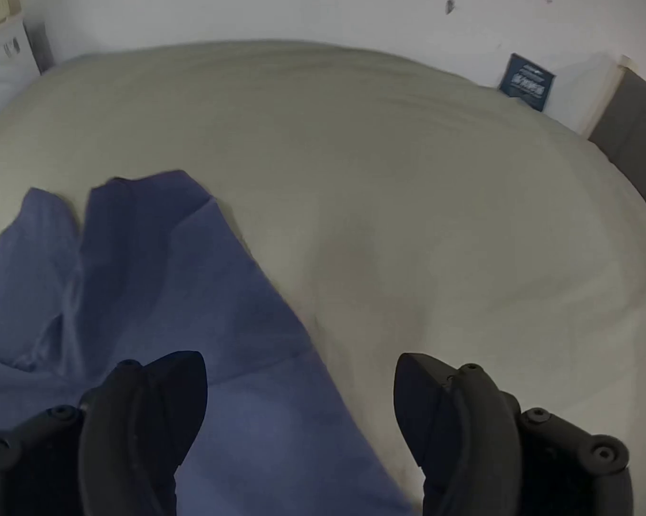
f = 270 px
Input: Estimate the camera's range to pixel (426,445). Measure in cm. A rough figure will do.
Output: 7 cm
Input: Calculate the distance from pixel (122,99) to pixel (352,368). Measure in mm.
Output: 546 mm
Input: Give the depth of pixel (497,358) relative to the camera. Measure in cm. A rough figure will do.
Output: 19 cm
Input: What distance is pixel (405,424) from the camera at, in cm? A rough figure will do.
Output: 9 cm
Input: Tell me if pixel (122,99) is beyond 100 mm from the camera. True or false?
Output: true
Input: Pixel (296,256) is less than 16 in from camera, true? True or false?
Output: true
